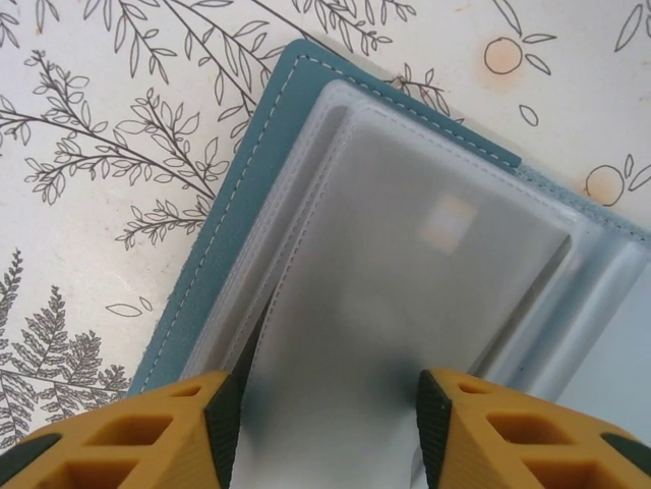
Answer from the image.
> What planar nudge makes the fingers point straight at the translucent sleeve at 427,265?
Right: 21 mm; up: 30 mm
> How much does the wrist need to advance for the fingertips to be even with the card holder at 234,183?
About 21 mm
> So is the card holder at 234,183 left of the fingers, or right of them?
Left
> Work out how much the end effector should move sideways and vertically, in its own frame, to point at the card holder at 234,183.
Left: 22 mm; up: 43 mm
